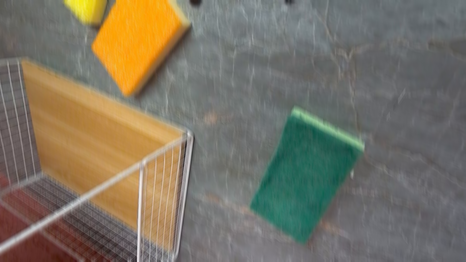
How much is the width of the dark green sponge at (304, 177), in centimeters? 6.6 centimeters
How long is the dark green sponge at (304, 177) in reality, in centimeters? 11.7 centimeters
